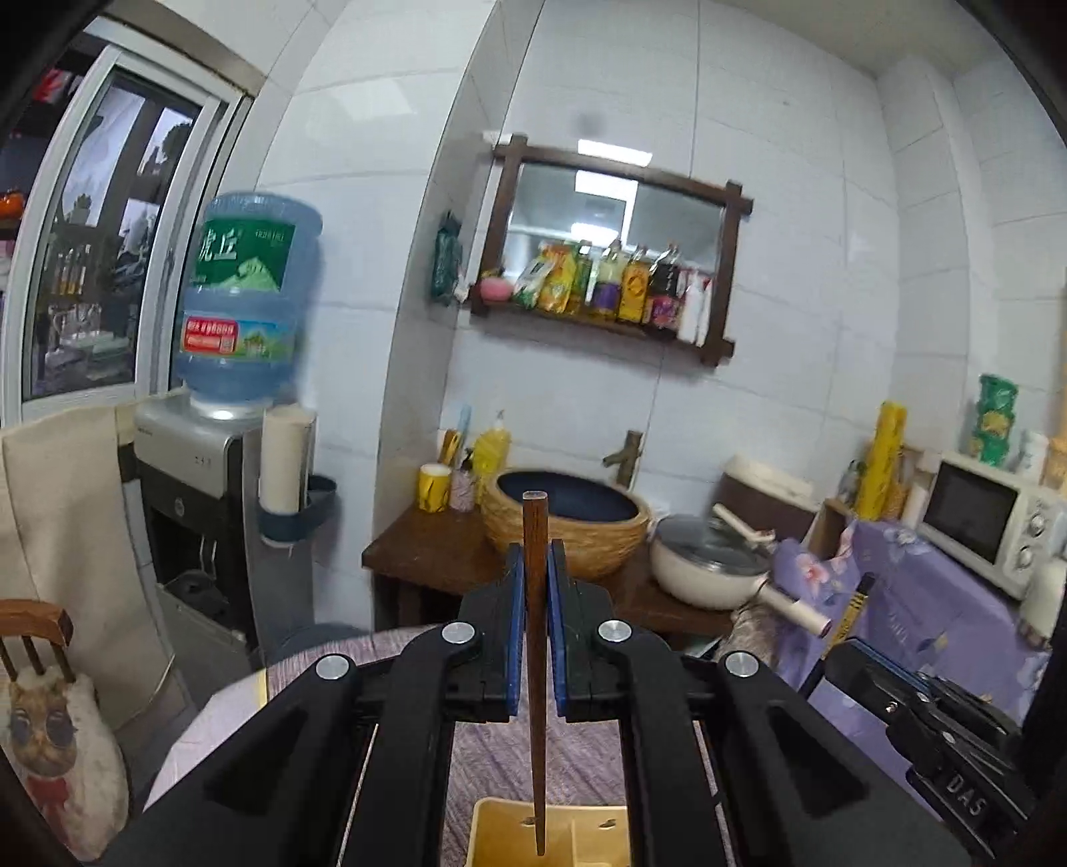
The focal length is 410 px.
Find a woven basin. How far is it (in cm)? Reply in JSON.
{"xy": [594, 531], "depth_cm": 75.0}
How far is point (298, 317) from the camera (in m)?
0.666
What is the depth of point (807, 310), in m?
1.006
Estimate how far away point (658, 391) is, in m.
1.098
